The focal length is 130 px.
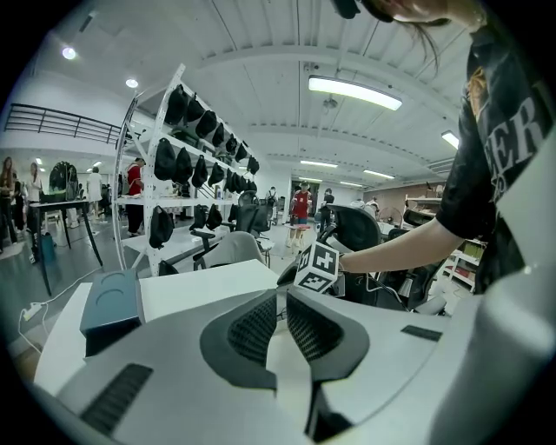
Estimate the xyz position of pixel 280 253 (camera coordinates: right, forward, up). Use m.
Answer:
(0.003, 2.727, -0.605)

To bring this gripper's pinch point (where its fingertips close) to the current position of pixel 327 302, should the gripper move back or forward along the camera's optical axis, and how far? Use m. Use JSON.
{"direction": "back", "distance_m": 0.037}

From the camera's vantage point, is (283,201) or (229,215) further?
(283,201)

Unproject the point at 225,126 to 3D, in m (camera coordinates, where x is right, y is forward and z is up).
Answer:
(-0.586, 1.167, 1.057)

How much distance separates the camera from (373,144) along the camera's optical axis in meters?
2.486

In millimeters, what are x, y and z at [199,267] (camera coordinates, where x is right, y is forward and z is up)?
(-590, 855, -313)

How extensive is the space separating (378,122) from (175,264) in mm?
3664

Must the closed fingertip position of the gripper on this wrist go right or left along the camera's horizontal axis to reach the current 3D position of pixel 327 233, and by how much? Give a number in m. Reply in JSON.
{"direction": "right", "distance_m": 0.194}

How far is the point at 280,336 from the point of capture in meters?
0.263

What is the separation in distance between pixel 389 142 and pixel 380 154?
57.7cm

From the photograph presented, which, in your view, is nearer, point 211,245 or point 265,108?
point 211,245

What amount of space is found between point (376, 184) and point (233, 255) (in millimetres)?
5182

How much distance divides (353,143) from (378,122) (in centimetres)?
93.2

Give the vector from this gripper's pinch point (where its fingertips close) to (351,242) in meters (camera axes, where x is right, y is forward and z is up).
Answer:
(0.277, 0.378, -0.017)

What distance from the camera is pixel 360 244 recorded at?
444 millimetres

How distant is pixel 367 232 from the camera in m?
0.411

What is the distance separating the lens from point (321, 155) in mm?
3885

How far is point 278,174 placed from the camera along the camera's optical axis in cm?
432.0

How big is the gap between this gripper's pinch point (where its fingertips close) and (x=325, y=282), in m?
0.165

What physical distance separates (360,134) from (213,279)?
3.659 metres

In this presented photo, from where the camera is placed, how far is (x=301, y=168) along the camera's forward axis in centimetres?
418.8

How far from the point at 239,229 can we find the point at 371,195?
4.902 metres

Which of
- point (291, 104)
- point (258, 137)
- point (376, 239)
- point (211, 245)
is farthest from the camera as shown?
point (258, 137)

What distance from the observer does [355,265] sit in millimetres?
264

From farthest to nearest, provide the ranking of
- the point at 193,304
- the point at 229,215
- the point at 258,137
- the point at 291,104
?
1. the point at 258,137
2. the point at 291,104
3. the point at 229,215
4. the point at 193,304

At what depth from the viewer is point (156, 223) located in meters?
0.614

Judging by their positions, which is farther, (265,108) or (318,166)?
(318,166)
